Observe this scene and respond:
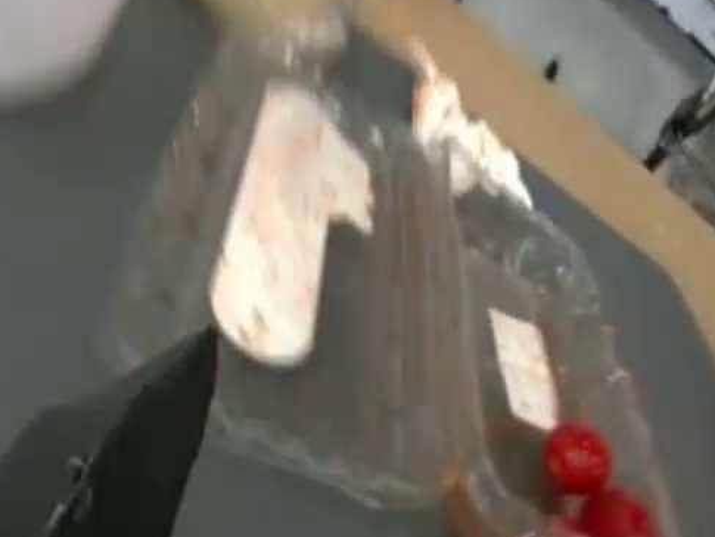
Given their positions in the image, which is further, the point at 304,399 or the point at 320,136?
the point at 320,136

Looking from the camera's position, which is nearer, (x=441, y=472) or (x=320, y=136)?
(x=441, y=472)

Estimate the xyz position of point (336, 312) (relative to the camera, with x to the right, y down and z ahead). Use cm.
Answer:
(-0.7, 1.2, 26.1)

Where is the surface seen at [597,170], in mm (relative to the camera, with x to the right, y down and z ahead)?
(232, -71, 679)

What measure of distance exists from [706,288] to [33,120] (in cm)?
61.9

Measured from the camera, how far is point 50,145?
23.4cm

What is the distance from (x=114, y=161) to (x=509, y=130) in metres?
0.385

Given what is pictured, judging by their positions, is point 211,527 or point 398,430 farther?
point 398,430

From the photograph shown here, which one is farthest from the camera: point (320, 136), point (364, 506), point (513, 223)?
point (513, 223)

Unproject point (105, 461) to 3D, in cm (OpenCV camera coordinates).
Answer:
(-3.2, 1.8, 9.3)

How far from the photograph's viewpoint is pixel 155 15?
1.074 feet

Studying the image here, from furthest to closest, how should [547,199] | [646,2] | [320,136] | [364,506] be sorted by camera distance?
[646,2] → [547,199] → [320,136] → [364,506]

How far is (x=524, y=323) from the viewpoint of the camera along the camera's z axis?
0.329 m

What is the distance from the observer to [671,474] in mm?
350

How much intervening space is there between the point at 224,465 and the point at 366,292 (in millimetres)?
99

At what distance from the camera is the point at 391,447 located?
9.18 inches

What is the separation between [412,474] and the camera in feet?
0.754

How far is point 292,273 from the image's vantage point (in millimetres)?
254

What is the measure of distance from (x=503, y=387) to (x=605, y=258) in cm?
24.5

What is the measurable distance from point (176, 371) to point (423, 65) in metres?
0.390

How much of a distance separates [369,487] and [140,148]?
0.121 m

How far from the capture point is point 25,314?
18.9 cm

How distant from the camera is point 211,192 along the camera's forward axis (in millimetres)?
268
